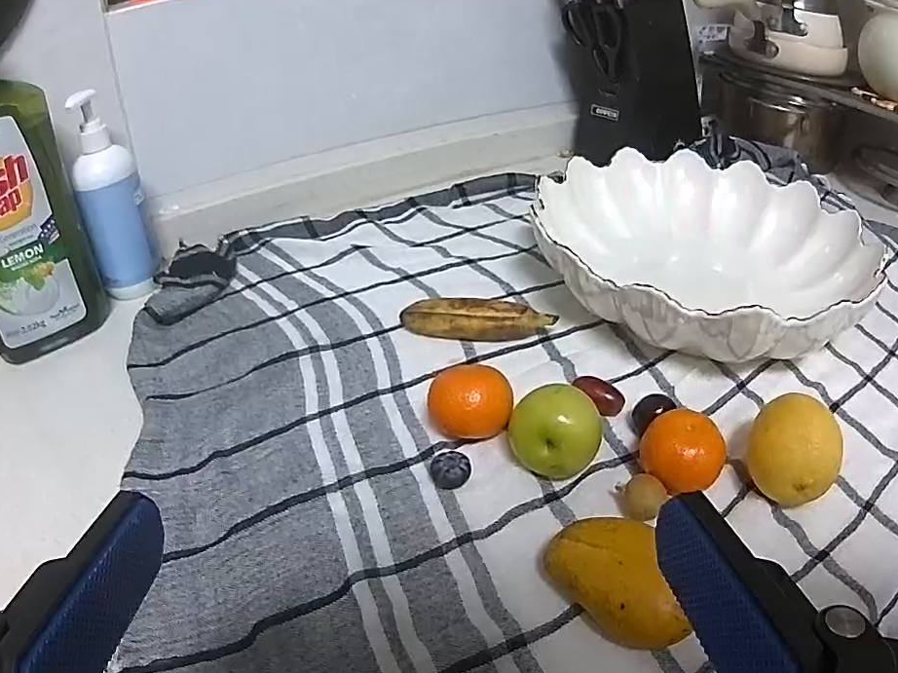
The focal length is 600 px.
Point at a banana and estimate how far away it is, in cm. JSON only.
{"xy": [462, 316], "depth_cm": 39.9}
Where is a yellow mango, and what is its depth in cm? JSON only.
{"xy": [602, 562], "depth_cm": 22.5}
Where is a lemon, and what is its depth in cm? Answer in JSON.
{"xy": [797, 438], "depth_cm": 24.6}
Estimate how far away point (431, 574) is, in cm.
26.1
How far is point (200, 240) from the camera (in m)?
0.56
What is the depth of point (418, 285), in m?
0.47
